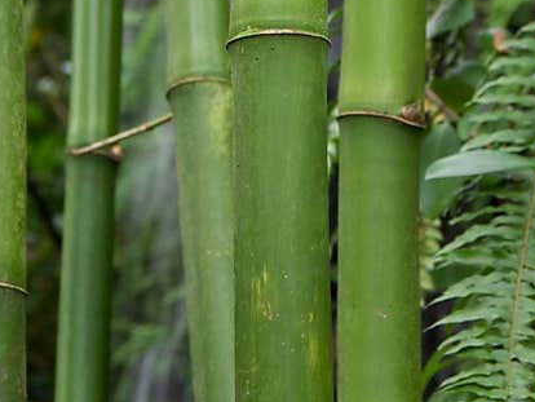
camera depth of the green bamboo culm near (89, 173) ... 1.9 meters
